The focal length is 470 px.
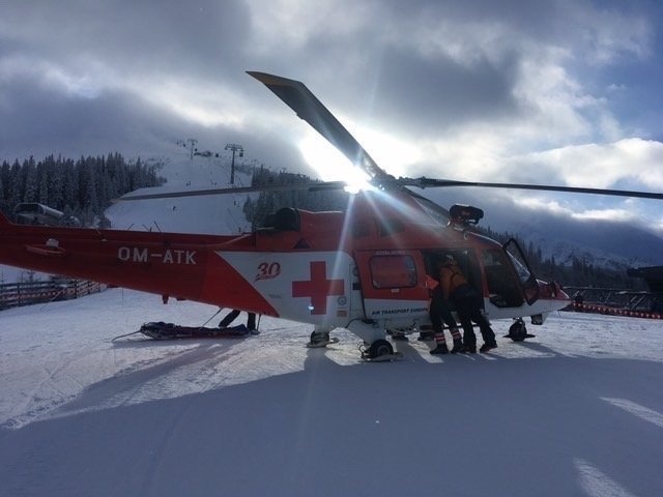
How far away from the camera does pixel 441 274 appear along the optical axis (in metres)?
8.85

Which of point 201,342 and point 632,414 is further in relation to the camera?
point 201,342

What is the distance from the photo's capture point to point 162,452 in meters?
3.53

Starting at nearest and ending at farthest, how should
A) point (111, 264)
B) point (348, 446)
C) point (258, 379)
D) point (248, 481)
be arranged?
point (248, 481), point (348, 446), point (258, 379), point (111, 264)

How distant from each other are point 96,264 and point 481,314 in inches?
267

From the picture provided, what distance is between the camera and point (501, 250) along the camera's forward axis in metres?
9.62

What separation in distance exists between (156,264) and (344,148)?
371 cm

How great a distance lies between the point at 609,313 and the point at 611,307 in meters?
7.02

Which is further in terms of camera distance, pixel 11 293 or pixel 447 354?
pixel 11 293

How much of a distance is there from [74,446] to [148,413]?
0.87 m

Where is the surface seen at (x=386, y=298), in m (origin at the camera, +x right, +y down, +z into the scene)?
(1.01, 0.92, 8.55)

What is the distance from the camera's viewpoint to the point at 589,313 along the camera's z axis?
20438 millimetres

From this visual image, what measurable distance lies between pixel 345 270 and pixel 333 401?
3.74 metres

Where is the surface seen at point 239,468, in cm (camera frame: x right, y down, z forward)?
(-64, 153, 324)

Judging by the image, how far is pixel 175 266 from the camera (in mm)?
8023

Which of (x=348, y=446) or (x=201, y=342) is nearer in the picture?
(x=348, y=446)

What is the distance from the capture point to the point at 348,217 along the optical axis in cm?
859

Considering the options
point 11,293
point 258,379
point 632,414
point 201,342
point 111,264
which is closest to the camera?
point 632,414

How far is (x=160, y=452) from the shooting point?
353cm

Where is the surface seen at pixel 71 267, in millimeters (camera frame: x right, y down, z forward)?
(-4256, 314, 7680)

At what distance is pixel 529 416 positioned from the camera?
4.40 metres

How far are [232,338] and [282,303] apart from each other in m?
2.70

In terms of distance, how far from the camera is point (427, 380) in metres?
5.99
